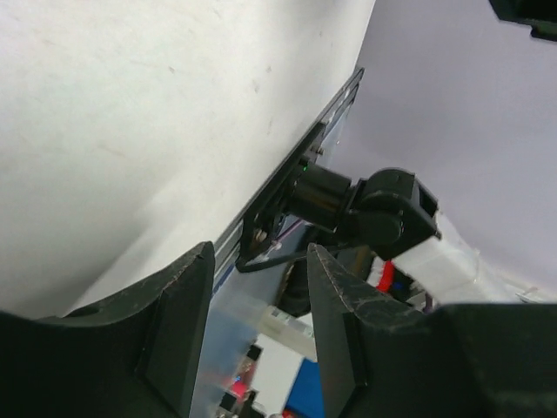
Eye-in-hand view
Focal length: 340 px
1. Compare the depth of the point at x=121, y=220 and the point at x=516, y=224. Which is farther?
the point at x=516, y=224
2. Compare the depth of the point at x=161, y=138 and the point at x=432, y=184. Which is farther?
the point at x=432, y=184
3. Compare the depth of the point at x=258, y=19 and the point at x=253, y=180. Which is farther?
the point at x=253, y=180
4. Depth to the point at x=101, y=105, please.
0.099 meters
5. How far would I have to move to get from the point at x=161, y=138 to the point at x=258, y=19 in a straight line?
0.084 meters
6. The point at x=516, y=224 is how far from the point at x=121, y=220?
0.681 meters
